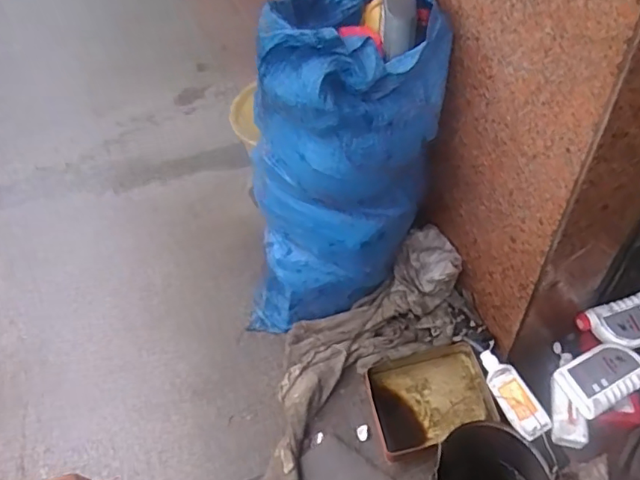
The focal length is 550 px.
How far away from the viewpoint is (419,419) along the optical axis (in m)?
1.299

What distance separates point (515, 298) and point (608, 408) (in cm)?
33.6

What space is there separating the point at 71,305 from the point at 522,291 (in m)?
1.252

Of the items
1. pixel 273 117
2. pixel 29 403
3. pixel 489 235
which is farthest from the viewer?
pixel 29 403

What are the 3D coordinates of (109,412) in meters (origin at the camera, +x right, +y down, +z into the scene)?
(-0.519, 0.425, 1.447)

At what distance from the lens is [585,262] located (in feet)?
3.617

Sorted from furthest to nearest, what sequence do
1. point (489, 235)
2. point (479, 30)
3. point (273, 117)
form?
point (489, 235) > point (273, 117) > point (479, 30)

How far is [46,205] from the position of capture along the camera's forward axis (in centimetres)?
197.1

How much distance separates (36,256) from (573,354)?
5.243 feet

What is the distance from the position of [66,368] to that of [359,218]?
941 millimetres

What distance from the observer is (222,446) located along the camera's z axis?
4.356ft

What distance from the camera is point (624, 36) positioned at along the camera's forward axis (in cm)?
66.4

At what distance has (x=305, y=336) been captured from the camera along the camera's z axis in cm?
138.5

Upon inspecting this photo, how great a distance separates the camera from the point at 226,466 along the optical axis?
4.269 ft

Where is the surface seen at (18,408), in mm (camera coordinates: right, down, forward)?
(-772, 430, 1516)

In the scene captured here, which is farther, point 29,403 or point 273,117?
point 29,403

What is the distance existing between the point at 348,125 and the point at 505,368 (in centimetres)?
69.9

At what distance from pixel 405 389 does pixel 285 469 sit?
1.066 feet

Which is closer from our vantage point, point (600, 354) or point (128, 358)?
point (600, 354)

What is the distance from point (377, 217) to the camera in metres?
1.150

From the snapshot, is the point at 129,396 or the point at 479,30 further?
the point at 129,396

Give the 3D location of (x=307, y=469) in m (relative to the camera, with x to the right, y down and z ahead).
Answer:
(-0.024, 0.514, 1.278)

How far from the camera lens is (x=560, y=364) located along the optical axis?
1.237 meters
